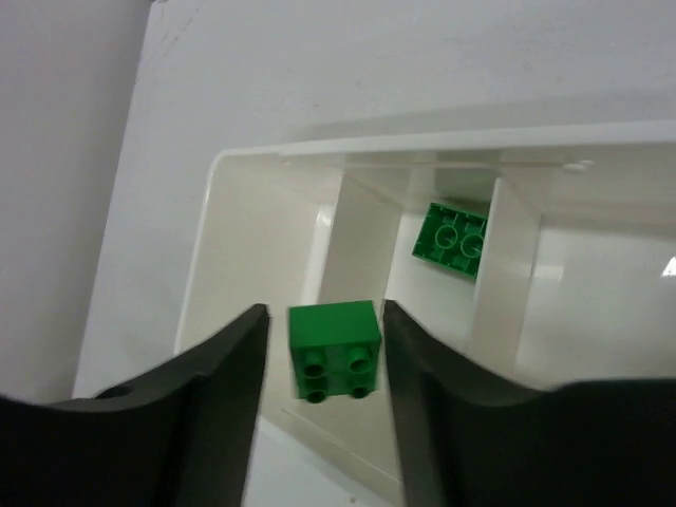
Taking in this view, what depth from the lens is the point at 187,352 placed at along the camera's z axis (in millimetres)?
99

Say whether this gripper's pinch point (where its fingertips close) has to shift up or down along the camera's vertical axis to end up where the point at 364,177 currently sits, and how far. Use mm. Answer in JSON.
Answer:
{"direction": "up", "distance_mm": 61}

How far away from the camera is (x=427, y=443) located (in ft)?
0.24

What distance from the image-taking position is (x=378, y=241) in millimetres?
255

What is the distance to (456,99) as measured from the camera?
260mm

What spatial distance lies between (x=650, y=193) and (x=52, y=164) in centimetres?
74.0

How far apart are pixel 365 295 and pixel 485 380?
0.17 meters

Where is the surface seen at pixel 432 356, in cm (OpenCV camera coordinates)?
(2.1, 2.2, 9.3)

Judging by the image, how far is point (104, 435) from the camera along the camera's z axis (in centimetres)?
4.8

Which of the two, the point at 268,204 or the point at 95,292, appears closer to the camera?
the point at 268,204

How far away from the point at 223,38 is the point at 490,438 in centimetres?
51.9

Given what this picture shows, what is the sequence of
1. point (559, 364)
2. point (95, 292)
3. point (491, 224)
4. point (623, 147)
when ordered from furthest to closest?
point (95, 292)
point (559, 364)
point (491, 224)
point (623, 147)

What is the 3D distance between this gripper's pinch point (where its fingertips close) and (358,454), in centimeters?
8.1

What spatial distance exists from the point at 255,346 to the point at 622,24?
232 mm

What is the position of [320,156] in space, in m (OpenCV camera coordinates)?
(-0.009, -0.048, 0.203)

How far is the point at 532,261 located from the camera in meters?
0.21

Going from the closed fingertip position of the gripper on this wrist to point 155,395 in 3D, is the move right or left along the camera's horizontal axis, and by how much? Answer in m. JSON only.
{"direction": "left", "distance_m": 0.026}

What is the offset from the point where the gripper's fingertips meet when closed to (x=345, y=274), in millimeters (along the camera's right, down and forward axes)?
(8, -9, 86)

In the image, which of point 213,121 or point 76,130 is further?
point 76,130

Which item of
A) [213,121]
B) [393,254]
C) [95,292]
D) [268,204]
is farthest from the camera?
[95,292]

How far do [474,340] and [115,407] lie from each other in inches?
5.40

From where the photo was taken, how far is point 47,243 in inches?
25.13

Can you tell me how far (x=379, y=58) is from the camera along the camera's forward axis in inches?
12.09

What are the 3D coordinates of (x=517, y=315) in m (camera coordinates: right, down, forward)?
(0.086, 0.029, 0.203)

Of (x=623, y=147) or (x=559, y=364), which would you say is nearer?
(x=623, y=147)

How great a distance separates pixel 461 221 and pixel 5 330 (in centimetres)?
70.1

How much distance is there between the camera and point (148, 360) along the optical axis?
0.48m
